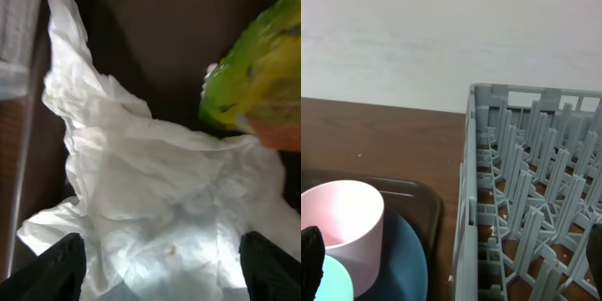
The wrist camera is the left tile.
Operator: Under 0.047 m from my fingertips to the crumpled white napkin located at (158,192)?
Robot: Yes
